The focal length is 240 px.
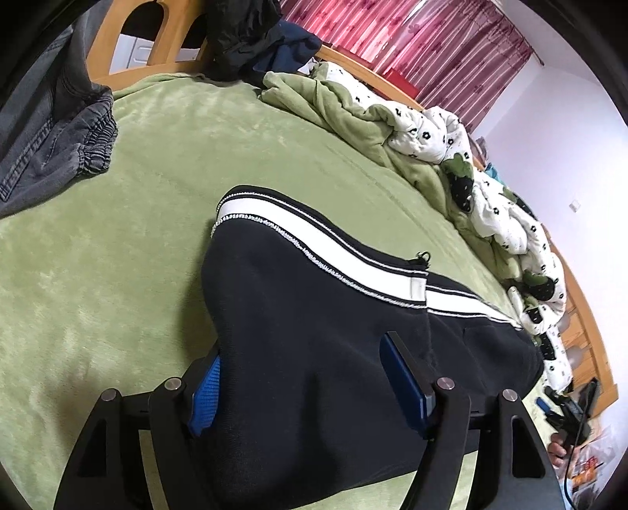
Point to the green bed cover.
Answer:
[98,294]

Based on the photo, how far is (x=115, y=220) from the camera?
0.163m

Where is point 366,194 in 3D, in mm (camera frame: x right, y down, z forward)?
(111, -154, 451)

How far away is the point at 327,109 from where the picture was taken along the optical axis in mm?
567

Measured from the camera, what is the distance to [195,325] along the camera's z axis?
157 mm

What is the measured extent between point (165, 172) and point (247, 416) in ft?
0.861

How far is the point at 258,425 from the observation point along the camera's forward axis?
0.106 meters

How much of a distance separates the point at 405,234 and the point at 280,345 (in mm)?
373

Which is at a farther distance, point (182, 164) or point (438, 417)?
point (182, 164)

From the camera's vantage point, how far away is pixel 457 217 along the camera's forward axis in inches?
27.49

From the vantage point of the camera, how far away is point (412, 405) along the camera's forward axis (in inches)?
2.77

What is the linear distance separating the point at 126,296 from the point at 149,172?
0.528 feet

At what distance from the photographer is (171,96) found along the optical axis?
0.338 meters

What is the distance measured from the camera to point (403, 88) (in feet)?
4.901

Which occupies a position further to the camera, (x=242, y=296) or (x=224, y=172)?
(x=224, y=172)

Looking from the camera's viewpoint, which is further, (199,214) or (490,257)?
(490,257)

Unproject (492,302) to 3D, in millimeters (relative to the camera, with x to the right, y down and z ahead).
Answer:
(518, 85, 537)

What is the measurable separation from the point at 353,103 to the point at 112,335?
740 mm
